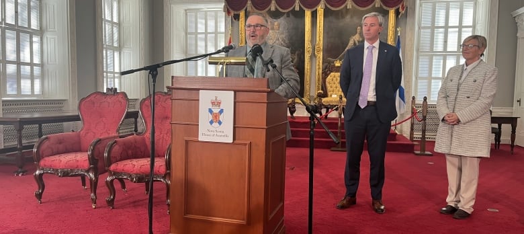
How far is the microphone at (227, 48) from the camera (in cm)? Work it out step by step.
Opposite edges: (220, 51), (236, 44)
Actual size across the view ≈ 9.3 cm
Size in the image = √((236 - 220)² + (51 - 44)²) = 17 px
Focal length ≈ 390 px
Depth = focal length × actual size / size in the image = 390 × 9.3 / 17 = 213.4 cm
